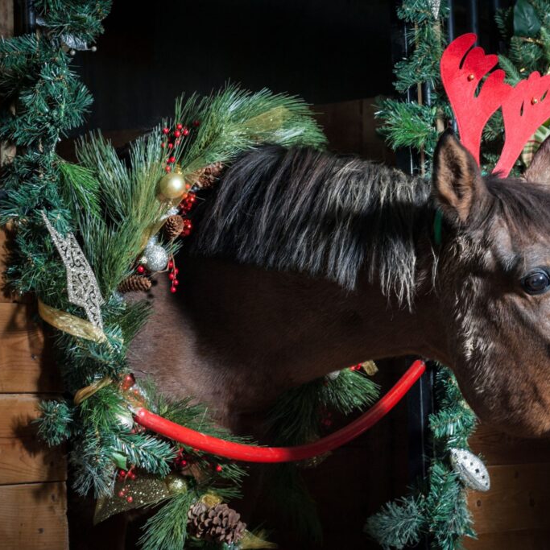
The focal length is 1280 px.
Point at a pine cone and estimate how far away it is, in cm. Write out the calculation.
Location: (215, 523)
Edge pixels: (188, 516), (244, 531)
Span in the image = √((244 − 188)² + (531 − 516)²) = 58 px
Actual span ≈ 13.3 cm
Depth = focal length × actual span / span in the image = 1280 × 13.3 / 58 = 293.5 cm
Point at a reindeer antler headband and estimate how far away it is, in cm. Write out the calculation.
Location: (498, 96)
Edge pixels: (440, 63), (539, 126)
Span in the image = √((539 − 440)² + (126 − 63)²) = 117 px
Actual span ≈ 28.3 cm
Depth = focal length × actual span / span in the image = 1280 × 28.3 / 117 = 309.6 cm
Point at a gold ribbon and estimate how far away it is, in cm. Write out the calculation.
Location: (71, 323)
Edge pixels: (39, 308), (106, 340)
Span in the image = √((106 − 39)² + (340 − 308)²) = 74 px
Actual span ≈ 16.2 cm
Depth = focal length × actual span / span in the image = 1280 × 16.2 / 74 = 280.2 cm
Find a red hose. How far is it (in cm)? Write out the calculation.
Location: (283, 452)
Edge pixels: (142, 424), (421, 375)
Span in the image = √((421 − 142)² + (424 − 375)²) = 283 px
Actual span ≈ 67.7 cm
Depth = focal length × actual span / span in the image = 1280 × 67.7 / 283 = 306.2 cm
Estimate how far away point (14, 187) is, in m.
2.898
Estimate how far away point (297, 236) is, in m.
2.918
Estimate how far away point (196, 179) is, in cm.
305.9
